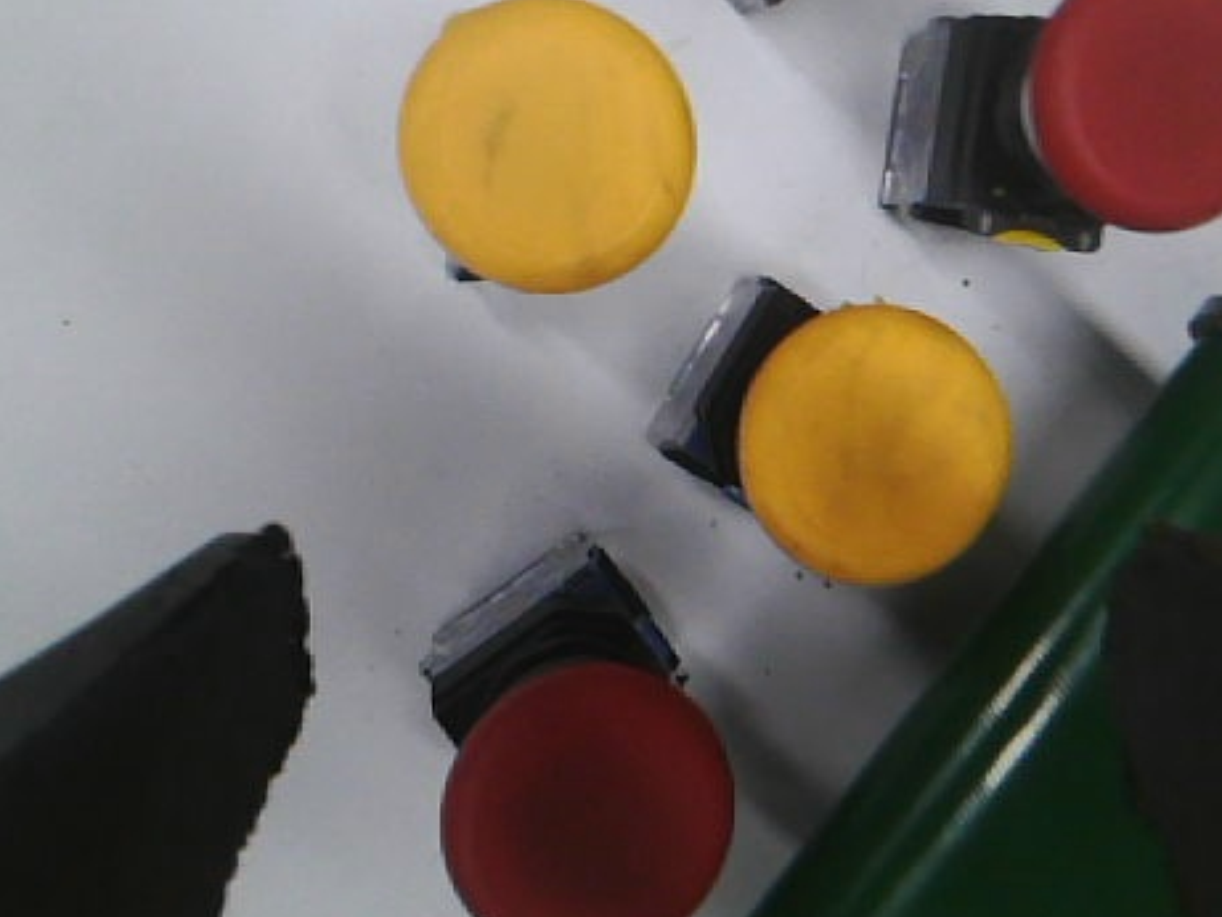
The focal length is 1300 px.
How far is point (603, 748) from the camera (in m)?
0.17
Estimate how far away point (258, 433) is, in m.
0.23
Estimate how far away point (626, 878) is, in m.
0.17
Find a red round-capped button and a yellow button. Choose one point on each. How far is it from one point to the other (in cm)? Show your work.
Red round-capped button: pixel (1157, 67), depth ≈ 18.1 cm
Yellow button: pixel (544, 112), depth ≈ 16.4 cm
Difference across the image ≈ 8.3 cm
Depth difference = 18.1 − 16.4 = 1.7 cm
Total distance = √(difference across the image² + depth difference²) = √(8.3² + 1.7²) = 8.5 cm
